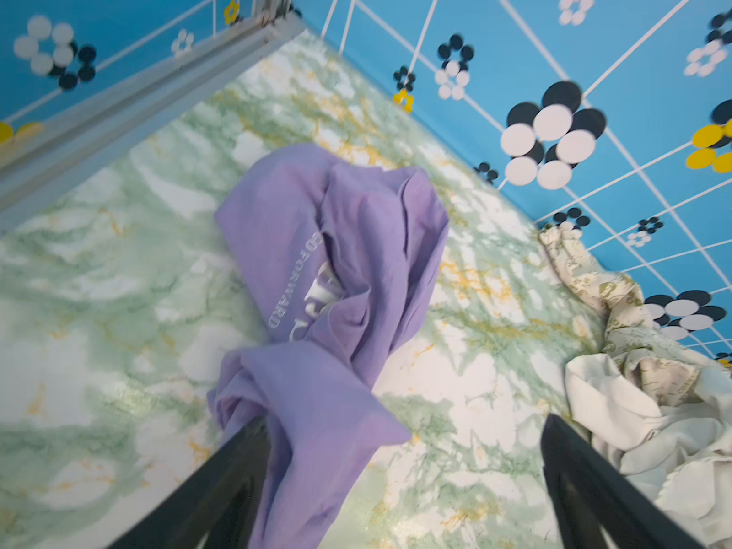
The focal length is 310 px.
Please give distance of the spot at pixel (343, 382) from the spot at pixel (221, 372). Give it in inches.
3.9 inches
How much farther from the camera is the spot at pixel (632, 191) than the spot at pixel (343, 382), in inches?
9.9 inches
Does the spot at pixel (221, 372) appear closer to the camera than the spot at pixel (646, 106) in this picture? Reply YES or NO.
YES
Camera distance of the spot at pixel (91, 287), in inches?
10.3 inches
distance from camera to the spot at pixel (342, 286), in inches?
10.9 inches
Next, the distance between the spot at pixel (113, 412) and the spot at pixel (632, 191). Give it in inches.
27.7 inches
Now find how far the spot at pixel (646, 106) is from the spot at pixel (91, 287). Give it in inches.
25.9 inches
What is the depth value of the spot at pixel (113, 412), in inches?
9.5 inches
